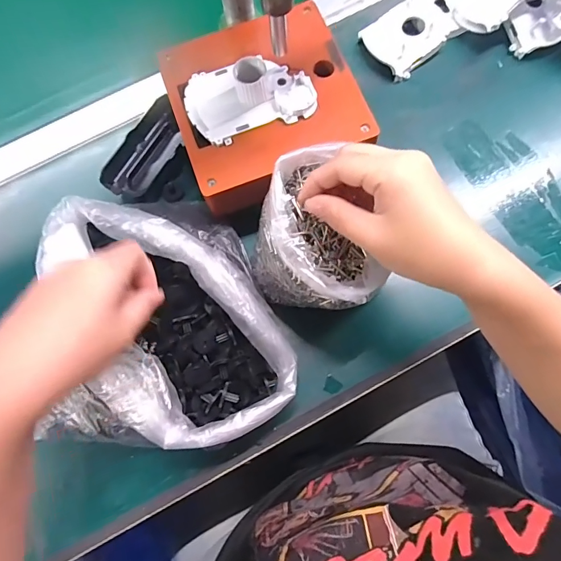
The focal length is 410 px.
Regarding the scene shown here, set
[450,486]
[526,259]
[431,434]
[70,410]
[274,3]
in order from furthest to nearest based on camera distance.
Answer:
[431,434]
[526,259]
[70,410]
[450,486]
[274,3]

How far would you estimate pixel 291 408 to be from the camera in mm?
344

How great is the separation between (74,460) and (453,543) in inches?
11.33

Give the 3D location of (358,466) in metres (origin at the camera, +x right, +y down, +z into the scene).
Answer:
(0.075, 0.178, 0.393)

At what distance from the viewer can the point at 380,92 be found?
0.423 metres

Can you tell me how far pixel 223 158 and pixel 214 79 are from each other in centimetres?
7.1

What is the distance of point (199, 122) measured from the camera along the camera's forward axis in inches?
13.15

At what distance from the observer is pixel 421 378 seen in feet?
1.933

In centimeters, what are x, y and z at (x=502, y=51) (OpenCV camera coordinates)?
(22.8, -23.5, 42.1)

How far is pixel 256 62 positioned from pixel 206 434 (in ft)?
0.936

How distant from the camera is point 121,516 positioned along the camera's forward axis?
1.097ft

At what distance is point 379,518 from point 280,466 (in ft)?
1.343

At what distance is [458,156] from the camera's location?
1.296 feet

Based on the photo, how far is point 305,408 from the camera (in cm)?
34.5

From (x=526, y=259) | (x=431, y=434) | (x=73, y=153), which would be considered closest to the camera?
(x=526, y=259)

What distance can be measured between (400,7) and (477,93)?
0.381ft

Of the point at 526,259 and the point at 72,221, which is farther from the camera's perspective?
the point at 526,259

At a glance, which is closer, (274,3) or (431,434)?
(274,3)

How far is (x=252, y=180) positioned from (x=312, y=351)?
0.151 metres

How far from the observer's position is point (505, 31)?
0.414 metres

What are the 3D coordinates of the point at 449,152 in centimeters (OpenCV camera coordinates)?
(16.4, -12.5, 39.8)

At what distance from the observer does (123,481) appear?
0.337 metres

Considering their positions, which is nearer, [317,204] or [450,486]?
[317,204]
